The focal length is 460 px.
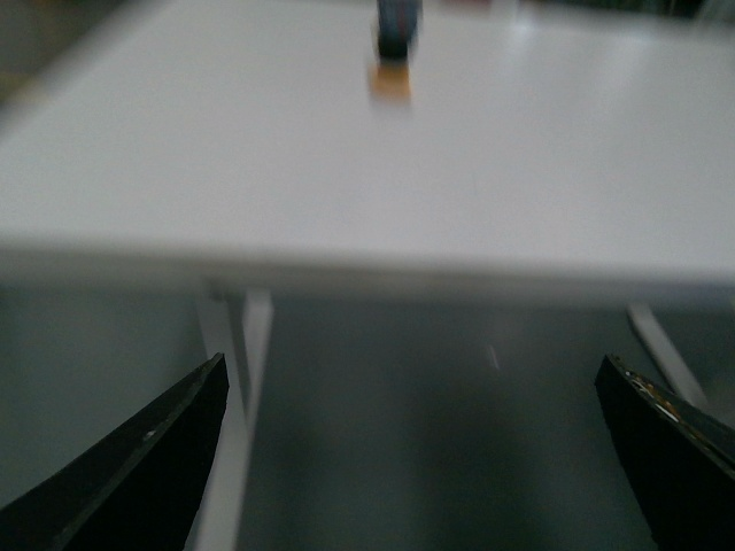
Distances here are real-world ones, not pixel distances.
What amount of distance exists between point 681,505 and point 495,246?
20.7 centimetres

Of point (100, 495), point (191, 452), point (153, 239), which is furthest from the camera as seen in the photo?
point (153, 239)

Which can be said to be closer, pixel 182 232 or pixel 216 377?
pixel 216 377

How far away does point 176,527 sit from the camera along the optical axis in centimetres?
8.0

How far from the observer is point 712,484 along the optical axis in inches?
2.75

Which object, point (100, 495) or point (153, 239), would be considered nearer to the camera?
point (100, 495)

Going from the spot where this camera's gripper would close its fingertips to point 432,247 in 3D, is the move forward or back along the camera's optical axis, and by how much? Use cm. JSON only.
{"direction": "forward", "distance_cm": 16.3}

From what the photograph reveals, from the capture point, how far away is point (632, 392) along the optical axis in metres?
0.087

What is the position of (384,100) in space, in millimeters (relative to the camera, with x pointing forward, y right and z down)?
(412, 15, -164)

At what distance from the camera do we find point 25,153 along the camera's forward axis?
29.1cm

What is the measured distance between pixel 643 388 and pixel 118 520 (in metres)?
0.090

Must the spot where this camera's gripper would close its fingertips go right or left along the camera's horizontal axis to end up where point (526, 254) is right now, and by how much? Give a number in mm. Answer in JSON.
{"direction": "right", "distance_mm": 85}

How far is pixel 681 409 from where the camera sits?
7.9 centimetres

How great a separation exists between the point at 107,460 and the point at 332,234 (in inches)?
7.97

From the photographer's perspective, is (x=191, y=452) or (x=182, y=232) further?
(x=182, y=232)

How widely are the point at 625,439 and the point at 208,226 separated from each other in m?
0.228

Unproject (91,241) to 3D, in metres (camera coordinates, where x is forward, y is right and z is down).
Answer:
(0.240, -0.145, -0.021)

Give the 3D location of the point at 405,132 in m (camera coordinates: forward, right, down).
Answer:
(0.373, 0.032, -0.122)

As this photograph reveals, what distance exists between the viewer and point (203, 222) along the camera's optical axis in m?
0.260

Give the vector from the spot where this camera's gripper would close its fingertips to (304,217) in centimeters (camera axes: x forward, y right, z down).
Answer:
(17.0, -4.6, -6.0)

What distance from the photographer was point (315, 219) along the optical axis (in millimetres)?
272

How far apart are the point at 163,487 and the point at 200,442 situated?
0.012m

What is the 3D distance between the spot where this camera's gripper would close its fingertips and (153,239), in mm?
196

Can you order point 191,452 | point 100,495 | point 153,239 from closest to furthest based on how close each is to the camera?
point 100,495 → point 191,452 → point 153,239

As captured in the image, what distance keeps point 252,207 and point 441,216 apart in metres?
0.117

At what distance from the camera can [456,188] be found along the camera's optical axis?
1.037 feet

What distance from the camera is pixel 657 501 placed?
0.082 metres
